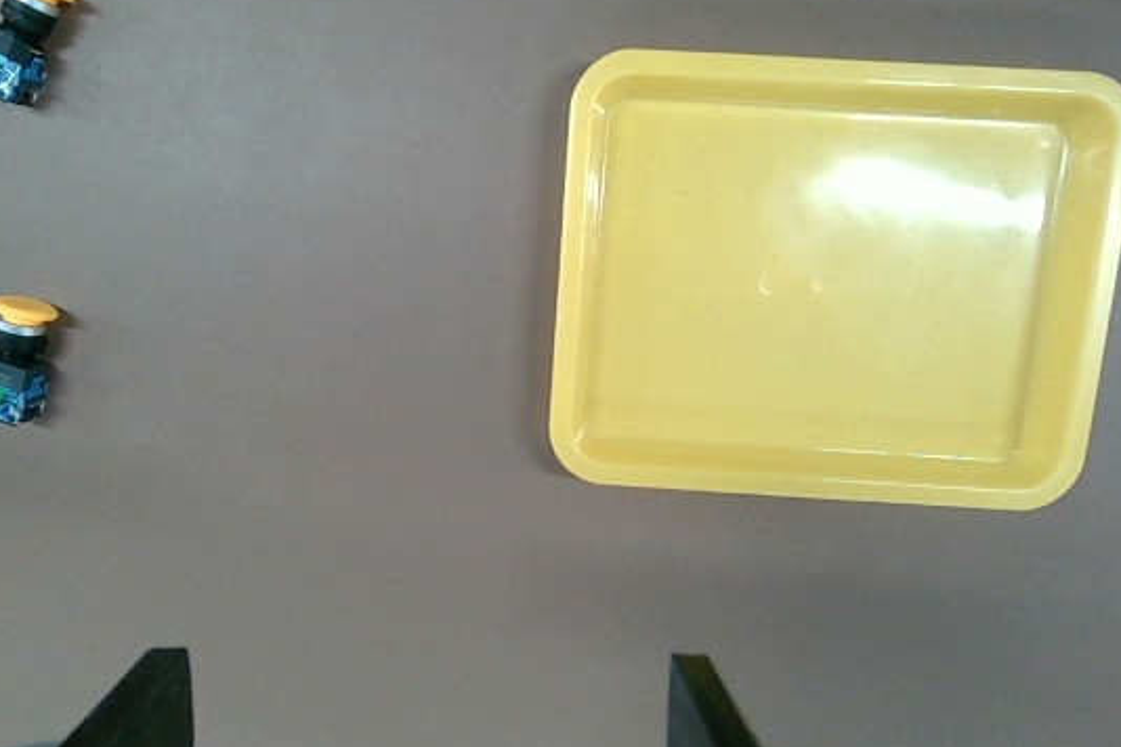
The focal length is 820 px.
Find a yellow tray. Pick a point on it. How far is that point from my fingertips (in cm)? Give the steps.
Where the fingertips would meet: at (438, 670), depth ≈ 16.4 cm
Yellow tray: at (838, 267), depth ≈ 51.5 cm
Forward = object depth - fingertip depth = 51.5 - 16.4 = 35.1 cm
Right of the fingertips ≈ 23.1 cm
Down from the fingertips ≈ -12.8 cm
Straight-line distance = sqrt(forward^2 + right^2 + down^2) = sqrt(35.1^2 + 23.1^2 + (-12.8)^2) = 43.9 cm
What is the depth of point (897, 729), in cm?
56.1
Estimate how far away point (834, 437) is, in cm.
53.2
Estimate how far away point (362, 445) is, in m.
0.55
